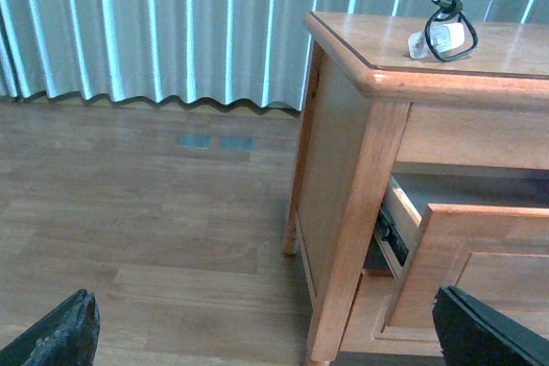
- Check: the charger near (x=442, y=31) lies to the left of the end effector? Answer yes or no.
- no
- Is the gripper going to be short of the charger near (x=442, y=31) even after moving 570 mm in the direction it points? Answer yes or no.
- no
